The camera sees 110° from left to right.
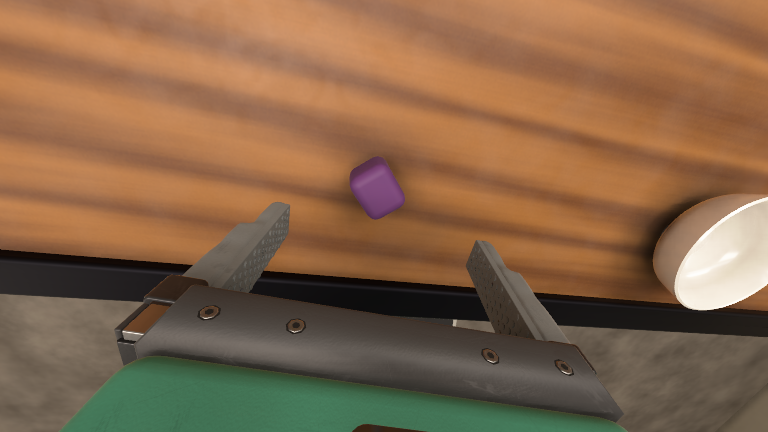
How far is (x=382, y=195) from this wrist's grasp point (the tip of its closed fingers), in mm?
49

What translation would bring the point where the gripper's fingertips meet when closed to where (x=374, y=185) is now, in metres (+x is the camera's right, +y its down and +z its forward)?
(-0.006, -0.035, 0.037)

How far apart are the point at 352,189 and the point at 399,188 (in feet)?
0.117

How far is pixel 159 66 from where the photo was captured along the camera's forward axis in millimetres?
190

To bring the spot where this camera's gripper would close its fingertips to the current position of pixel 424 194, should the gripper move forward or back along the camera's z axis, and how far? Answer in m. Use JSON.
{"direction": "forward", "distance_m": 0.088}

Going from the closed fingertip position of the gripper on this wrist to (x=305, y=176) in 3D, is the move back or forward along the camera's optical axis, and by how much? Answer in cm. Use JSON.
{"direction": "forward", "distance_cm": 6.8}

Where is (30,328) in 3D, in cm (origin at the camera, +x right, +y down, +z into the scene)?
(-151.0, 48.1, 116.4)

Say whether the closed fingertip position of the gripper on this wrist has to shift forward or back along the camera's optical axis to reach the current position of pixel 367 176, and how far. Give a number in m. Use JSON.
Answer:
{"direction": "forward", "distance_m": 0.035}

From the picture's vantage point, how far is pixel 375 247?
270 millimetres

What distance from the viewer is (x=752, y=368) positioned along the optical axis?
6.517ft

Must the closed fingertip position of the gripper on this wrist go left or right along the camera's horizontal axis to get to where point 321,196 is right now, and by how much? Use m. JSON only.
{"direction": "left", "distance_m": 0.054}

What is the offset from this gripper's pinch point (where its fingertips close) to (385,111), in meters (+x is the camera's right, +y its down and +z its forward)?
(0.002, -0.096, 0.054)

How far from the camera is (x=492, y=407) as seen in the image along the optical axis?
2.31 inches

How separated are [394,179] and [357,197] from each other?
3.1 cm

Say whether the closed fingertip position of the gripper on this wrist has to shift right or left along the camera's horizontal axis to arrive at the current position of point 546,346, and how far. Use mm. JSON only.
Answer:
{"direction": "right", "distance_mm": 48}

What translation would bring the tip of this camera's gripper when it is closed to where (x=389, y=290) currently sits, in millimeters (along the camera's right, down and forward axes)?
(7, 64, 115)

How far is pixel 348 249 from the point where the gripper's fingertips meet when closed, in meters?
0.110

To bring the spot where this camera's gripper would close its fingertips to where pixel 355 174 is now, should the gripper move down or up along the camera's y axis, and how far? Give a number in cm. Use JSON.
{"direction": "up", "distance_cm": 4.4}

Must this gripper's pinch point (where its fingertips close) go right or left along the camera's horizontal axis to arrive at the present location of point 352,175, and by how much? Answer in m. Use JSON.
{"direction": "left", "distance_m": 0.024}

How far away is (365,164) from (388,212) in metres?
0.043
